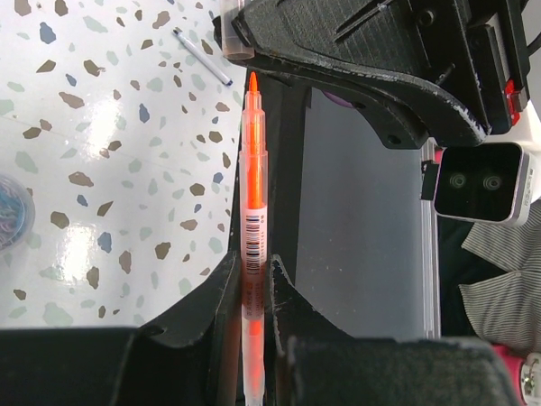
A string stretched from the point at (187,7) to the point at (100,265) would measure 31 cm.
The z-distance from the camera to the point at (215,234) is 40 cm.
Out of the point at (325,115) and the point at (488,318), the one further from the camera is the point at (488,318).
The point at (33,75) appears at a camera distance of 30 cm.
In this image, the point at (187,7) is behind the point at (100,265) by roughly 10 cm.
